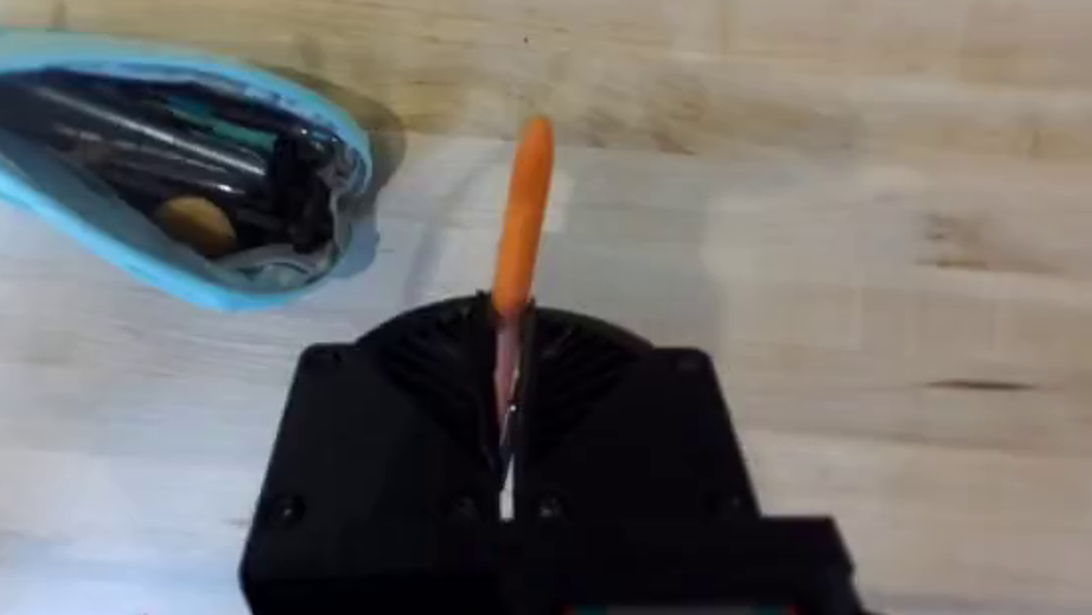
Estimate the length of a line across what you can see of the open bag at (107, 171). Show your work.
Physical span ≈ 8.6 cm
Edges: (87, 246), (143, 42)
Span in the image = sqrt((143 - 87)^2 + (246 - 42)^2) = 212 px
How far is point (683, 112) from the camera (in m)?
0.367
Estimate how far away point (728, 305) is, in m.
0.373
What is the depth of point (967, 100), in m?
0.364
